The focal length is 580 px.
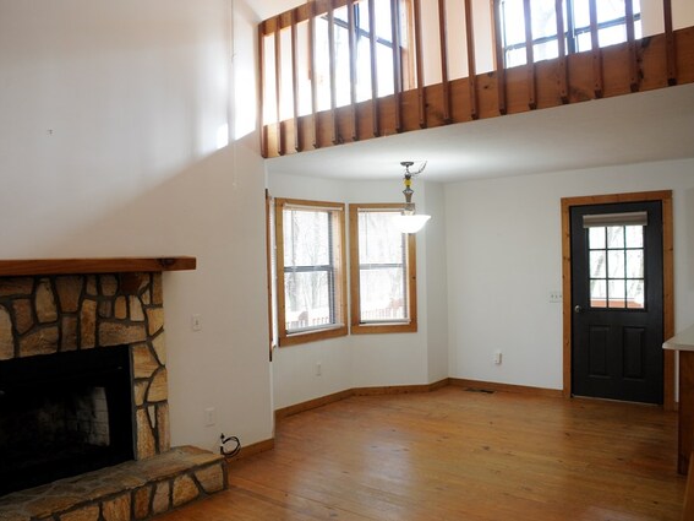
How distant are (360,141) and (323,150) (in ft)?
1.27

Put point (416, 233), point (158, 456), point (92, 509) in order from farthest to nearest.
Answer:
point (416, 233), point (158, 456), point (92, 509)

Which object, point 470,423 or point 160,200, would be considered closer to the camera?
point 160,200

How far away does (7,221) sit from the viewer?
312 centimetres

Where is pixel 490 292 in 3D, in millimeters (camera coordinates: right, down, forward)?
(1590, 354, 6447)

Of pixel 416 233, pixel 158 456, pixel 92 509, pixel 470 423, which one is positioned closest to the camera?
pixel 92 509

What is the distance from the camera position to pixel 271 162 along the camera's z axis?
4.82m

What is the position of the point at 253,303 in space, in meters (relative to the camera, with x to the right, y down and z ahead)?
(-0.73, 0.34, 4.50)

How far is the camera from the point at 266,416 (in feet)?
15.0

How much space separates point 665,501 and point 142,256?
3.55 metres

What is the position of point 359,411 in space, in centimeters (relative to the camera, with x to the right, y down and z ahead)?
(12, 147, 562)

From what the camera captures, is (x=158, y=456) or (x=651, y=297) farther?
(x=651, y=297)

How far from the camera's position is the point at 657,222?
546cm

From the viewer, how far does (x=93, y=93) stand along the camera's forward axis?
3.50 metres

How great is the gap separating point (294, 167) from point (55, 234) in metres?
2.29

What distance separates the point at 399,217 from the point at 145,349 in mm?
2491

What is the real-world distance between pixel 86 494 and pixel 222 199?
2.14 metres

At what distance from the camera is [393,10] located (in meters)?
3.77

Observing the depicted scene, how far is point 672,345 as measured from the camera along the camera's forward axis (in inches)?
149

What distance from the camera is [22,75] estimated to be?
3.17 m

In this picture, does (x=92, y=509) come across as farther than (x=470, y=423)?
No

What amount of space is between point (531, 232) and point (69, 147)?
4565mm

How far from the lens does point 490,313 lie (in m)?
6.45
